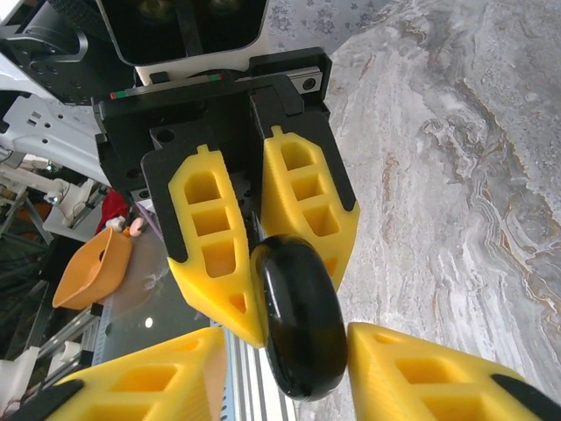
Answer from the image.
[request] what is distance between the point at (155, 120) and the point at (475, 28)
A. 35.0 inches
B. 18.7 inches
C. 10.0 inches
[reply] B. 18.7 inches
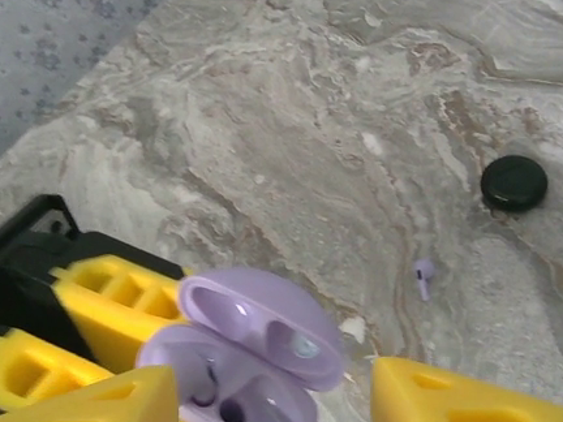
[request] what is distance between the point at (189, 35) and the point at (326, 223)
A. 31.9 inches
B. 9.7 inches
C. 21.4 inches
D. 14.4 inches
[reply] D. 14.4 inches
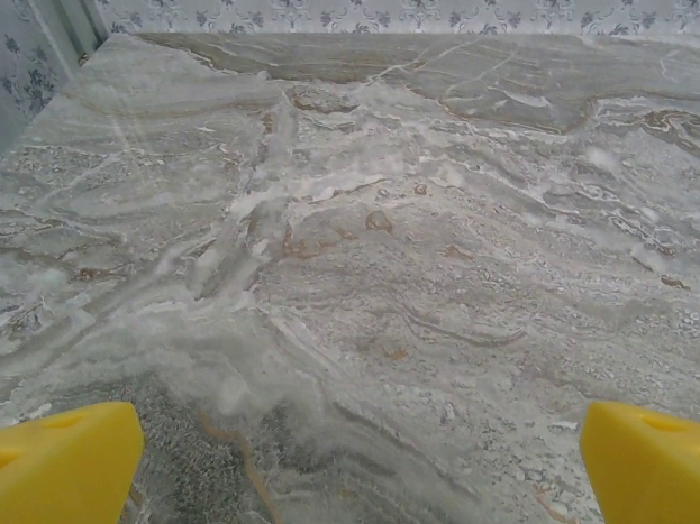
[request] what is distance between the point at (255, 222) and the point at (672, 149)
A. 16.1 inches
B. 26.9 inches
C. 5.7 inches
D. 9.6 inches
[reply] D. 9.6 inches
